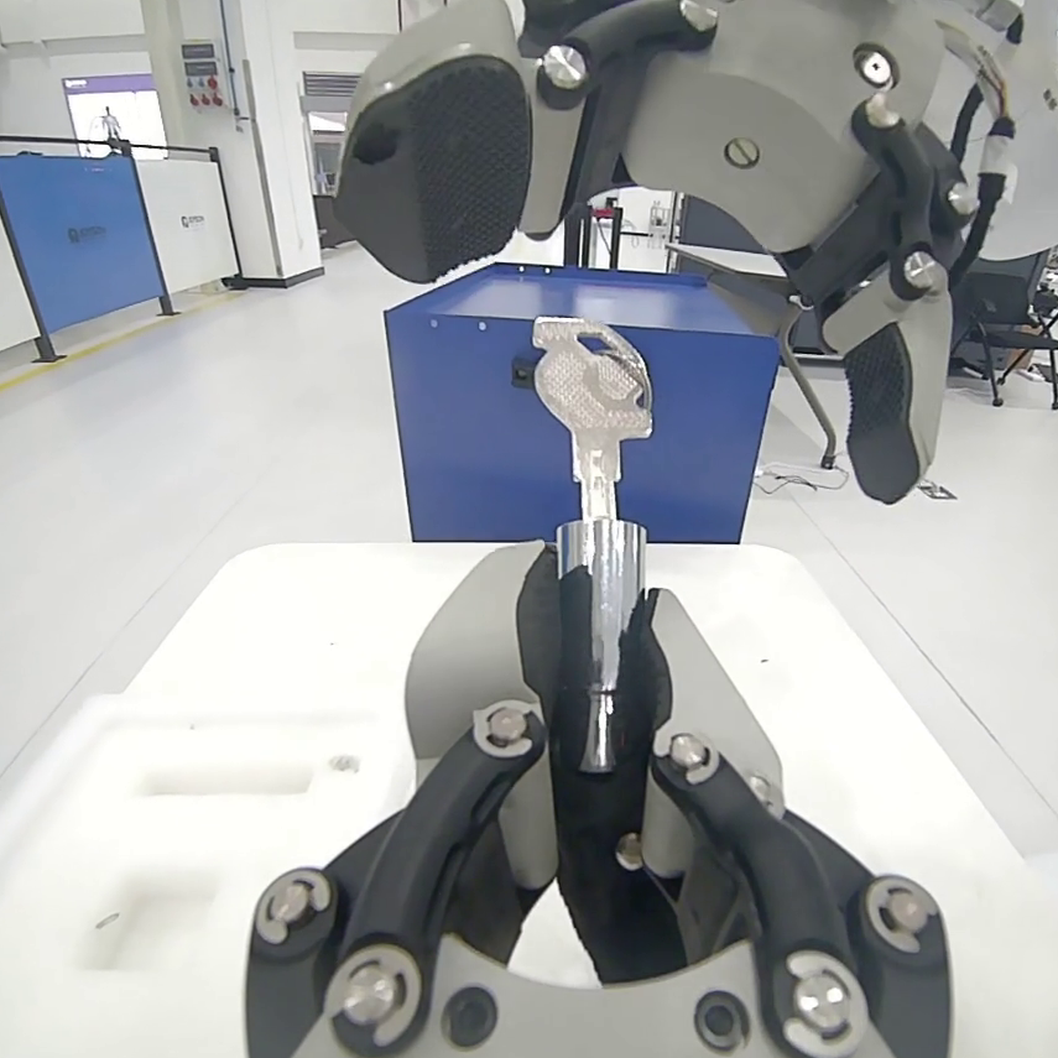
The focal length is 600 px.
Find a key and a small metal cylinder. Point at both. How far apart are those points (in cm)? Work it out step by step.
Key: pixel (598, 389), depth ≈ 13.2 cm
Small metal cylinder: pixel (598, 557), depth ≈ 12.1 cm
Offset across the image ≈ 3.9 cm
Depth offset = 13.2 - 12.1 = 1.1 cm
Distance = √(offset across the image² + depth offset²) = √(3.9² + 1.1²) = 4.1 cm
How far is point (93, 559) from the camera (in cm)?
163.9
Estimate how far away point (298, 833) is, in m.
0.307
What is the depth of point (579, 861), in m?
0.106
